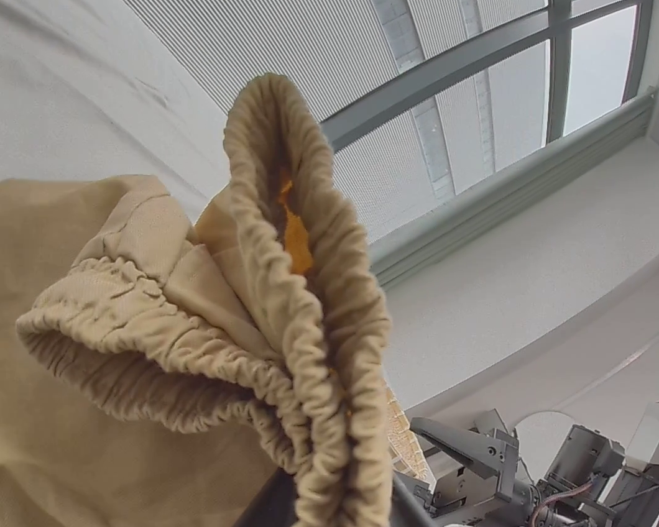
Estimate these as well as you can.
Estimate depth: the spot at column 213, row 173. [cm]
58.8
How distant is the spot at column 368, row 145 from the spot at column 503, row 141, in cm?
86.0
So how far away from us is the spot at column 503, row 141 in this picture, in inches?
64.6
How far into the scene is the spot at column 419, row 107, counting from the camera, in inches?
52.3
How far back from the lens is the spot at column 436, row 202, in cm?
181.5
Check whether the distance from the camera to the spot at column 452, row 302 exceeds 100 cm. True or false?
True
